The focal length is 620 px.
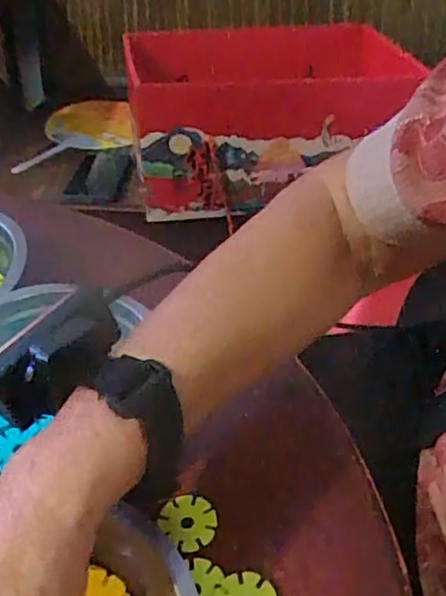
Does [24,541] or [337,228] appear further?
[337,228]

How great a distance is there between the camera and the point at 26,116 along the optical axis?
3.498 ft

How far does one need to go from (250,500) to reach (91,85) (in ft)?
3.752

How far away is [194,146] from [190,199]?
79 mm

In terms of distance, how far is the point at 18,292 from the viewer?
405mm

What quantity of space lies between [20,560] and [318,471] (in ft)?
0.590

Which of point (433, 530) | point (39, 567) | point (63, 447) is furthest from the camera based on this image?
point (433, 530)

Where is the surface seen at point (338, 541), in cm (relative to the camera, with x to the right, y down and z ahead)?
(6.1, 12.8, 32.1)

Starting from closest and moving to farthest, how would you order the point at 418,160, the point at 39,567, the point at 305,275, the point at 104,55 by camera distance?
the point at 39,567 < the point at 418,160 < the point at 305,275 < the point at 104,55

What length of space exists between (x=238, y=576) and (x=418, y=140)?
0.742ft

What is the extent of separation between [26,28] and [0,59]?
0.247ft

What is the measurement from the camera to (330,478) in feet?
1.142

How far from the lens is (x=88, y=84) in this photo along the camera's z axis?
4.282 ft

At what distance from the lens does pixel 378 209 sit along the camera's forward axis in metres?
0.299

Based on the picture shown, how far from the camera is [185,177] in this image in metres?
0.808

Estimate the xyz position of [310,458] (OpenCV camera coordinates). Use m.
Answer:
(0.051, 0.094, 0.358)

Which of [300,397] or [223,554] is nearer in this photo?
[223,554]

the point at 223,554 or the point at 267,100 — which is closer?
the point at 223,554

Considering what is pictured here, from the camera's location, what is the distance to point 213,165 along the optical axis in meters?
0.802

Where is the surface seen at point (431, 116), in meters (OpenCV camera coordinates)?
(0.093, -0.081, 0.277)

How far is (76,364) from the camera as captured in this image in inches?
10.91

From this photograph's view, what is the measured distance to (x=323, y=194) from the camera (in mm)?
317

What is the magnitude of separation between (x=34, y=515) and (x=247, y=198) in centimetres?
65.4
